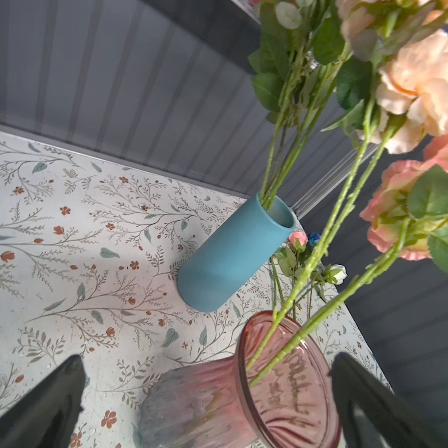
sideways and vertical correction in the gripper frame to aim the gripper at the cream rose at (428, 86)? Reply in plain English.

The in-plane displacement from the gripper axis to the cream rose at (428, 86) amounts to 14.5 cm to the right and 8.9 cm up.

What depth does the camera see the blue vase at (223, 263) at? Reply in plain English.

The distance between the camera and the blue vase at (223, 263) comes out to 37.0 cm.

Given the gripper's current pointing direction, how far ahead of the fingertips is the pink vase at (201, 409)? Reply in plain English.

Counting only the direction the gripper points, the pink vase at (201, 409) is ahead of the jaw tips by 7.3 cm.

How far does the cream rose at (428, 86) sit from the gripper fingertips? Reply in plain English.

The cream rose at (428, 86) sits 20.9 cm from the gripper's fingertips.

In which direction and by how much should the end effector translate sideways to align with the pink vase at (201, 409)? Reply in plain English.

The arm's lateral step to align the jaws with the pink vase at (201, 409) is 0.6 cm to the left.

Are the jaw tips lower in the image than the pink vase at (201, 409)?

No.

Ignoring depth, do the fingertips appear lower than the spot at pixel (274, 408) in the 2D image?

No.

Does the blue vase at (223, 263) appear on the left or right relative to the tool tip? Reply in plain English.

To center on the blue vase at (223, 263), the arm must translate right.

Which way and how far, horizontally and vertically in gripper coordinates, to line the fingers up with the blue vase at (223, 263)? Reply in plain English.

The sideways and vertical offset from the gripper's axis to the blue vase at (223, 263) is 2.4 cm to the right and 12.9 cm down.

